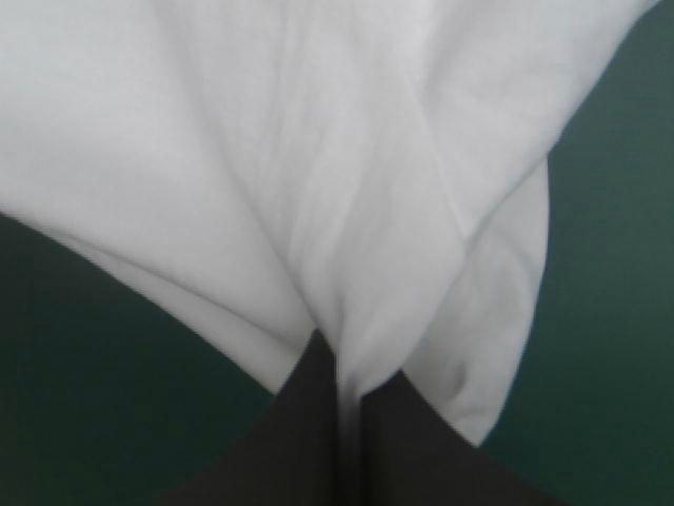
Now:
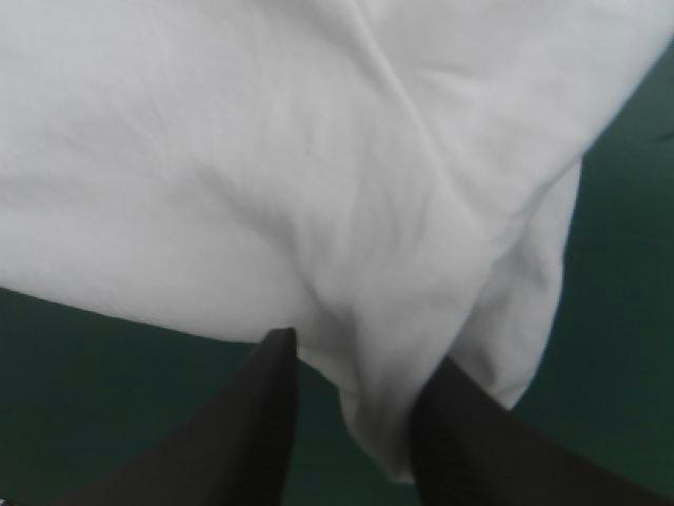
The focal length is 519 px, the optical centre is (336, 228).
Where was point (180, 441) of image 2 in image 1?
on the gripper
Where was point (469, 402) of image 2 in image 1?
on the gripper
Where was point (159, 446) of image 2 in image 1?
on the gripper
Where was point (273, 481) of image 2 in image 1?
on the gripper
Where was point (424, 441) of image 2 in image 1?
on the gripper
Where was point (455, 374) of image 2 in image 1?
on the gripper
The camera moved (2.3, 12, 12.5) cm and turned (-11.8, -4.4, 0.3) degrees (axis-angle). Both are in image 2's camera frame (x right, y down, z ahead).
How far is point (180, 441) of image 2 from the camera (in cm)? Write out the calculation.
Same point in image 1: it moves with the camera, so can't triangulate
Estimated depth ≈ 7.6 cm
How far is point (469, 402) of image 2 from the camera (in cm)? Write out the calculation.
Same point in image 1: it moves with the camera, so can't triangulate
Estimated depth ≈ 8.5 cm
